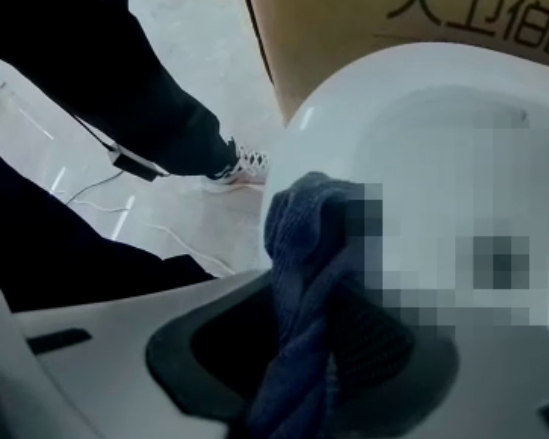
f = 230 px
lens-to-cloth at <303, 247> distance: 9.5 centimetres
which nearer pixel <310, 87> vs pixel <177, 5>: pixel <310, 87>
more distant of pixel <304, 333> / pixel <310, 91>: pixel <310, 91>
